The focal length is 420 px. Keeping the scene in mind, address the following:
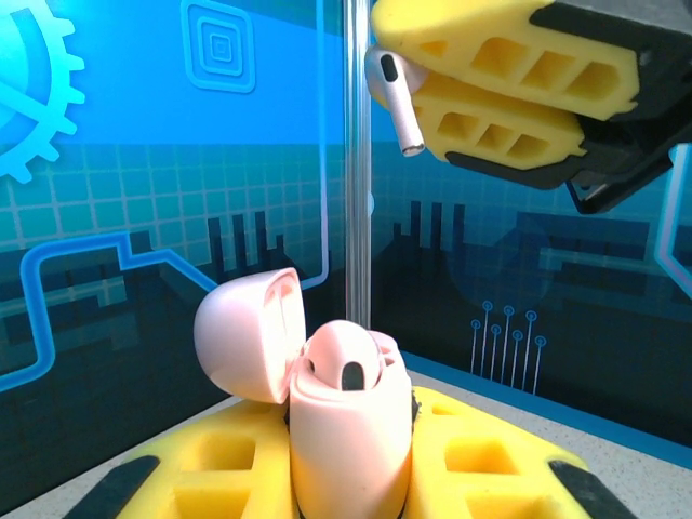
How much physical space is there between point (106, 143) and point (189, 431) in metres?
0.532

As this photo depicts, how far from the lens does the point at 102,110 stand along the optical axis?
19.45 inches

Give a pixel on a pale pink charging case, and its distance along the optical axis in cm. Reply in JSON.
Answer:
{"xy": [351, 443], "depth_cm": 6.1}

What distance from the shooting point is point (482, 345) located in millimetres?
746

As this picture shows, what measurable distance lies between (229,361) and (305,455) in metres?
0.019

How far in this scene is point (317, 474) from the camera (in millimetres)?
64

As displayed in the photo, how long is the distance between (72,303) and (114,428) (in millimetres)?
183

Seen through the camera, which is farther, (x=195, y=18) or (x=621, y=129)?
(x=195, y=18)

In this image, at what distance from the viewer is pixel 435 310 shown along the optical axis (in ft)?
2.614

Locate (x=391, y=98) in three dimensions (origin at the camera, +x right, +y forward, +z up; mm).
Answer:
(11, 100, 38)

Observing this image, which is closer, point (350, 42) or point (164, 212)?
point (164, 212)

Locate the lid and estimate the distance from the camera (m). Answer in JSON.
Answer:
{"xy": [243, 336], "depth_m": 0.068}

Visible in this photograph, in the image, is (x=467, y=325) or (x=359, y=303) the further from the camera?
(x=359, y=303)

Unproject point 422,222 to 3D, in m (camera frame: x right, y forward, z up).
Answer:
(0.141, 0.778, 0.068)

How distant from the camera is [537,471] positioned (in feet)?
0.199

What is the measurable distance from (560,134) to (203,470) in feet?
0.384

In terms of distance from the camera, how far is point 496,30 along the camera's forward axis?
0.091 meters

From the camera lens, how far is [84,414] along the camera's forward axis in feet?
1.718

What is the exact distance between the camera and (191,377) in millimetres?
635
